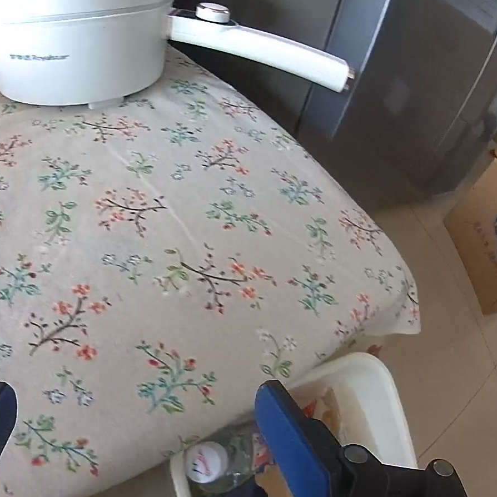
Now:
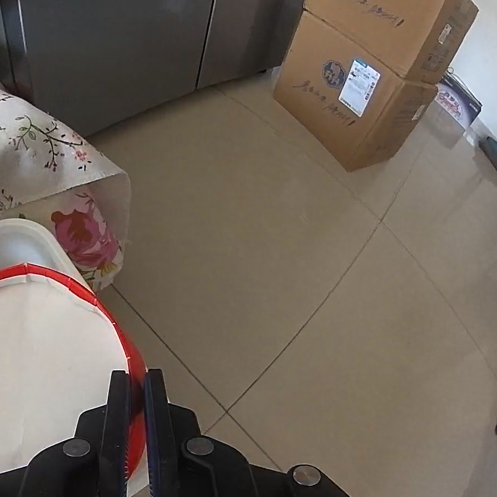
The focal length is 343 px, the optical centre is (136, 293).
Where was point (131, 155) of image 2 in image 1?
hidden
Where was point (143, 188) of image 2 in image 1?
hidden
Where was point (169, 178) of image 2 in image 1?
hidden
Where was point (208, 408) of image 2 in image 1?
out of view
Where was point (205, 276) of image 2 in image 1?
hidden
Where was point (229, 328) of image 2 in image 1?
hidden
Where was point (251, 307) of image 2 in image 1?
hidden
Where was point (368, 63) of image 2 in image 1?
out of view
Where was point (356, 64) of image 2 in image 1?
out of view
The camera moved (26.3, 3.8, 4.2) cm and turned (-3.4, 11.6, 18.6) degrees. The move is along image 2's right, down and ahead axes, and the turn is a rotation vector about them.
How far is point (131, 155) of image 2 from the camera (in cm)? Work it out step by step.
In image 1: hidden, so can't triangulate
Estimated depth ≈ 65.1 cm
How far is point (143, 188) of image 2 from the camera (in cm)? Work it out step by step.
In image 1: hidden, so can't triangulate
Estimated depth ≈ 61.8 cm
